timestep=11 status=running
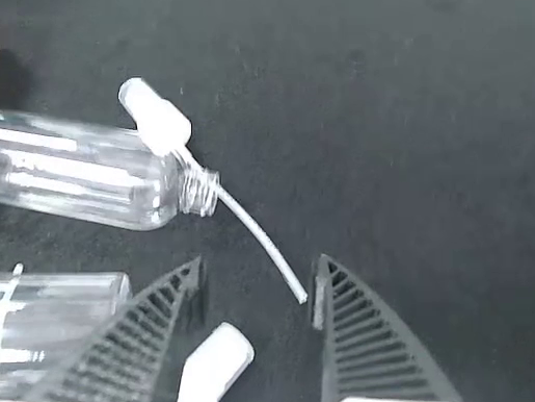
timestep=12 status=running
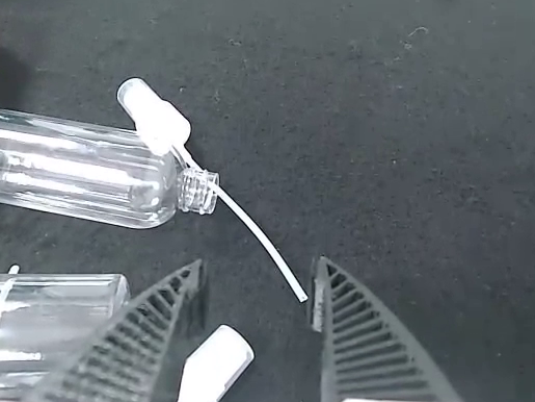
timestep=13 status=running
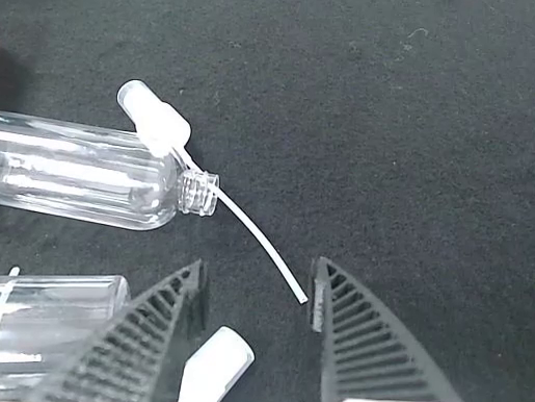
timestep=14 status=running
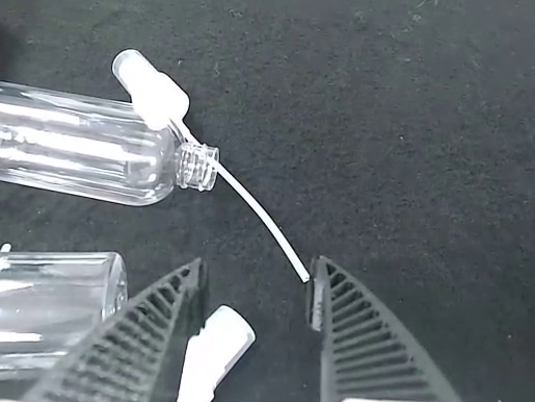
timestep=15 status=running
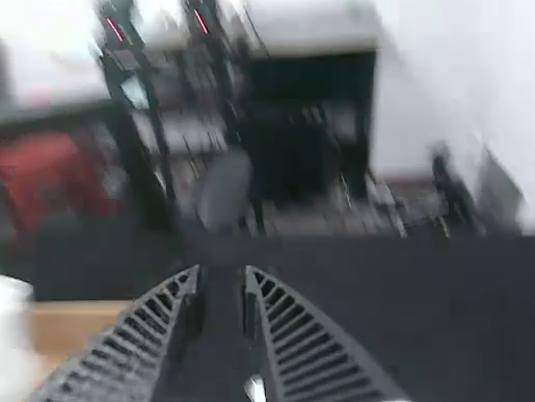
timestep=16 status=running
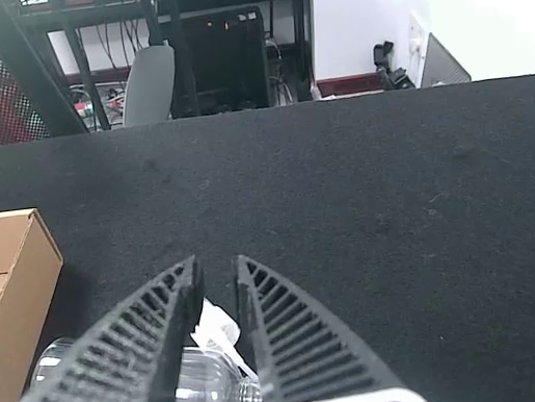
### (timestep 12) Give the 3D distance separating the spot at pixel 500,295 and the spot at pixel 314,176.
9 cm

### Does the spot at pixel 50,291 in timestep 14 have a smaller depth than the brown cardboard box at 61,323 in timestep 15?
yes

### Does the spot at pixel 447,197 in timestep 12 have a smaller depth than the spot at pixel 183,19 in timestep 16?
yes

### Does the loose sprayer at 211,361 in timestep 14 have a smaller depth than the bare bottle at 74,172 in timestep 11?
yes

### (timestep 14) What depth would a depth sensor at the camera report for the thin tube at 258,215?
20 cm

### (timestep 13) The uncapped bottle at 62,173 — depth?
20 cm

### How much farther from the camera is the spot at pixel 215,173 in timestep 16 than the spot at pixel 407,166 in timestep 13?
14 cm

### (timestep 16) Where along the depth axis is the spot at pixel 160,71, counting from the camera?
71 cm

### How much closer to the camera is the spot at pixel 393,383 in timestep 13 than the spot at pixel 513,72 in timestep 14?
16 cm

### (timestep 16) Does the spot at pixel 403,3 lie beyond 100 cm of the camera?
yes

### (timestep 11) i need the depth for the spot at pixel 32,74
27 cm

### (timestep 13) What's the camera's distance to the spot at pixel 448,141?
25 cm

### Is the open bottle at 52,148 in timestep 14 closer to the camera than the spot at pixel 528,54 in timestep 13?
yes

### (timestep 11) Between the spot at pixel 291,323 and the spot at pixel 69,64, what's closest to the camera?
the spot at pixel 291,323

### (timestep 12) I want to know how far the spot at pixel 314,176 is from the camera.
23 cm

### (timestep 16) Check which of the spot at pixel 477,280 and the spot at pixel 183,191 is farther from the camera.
the spot at pixel 183,191

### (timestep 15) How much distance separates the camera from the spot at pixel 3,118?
46 cm

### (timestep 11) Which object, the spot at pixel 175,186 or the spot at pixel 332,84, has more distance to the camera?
the spot at pixel 332,84

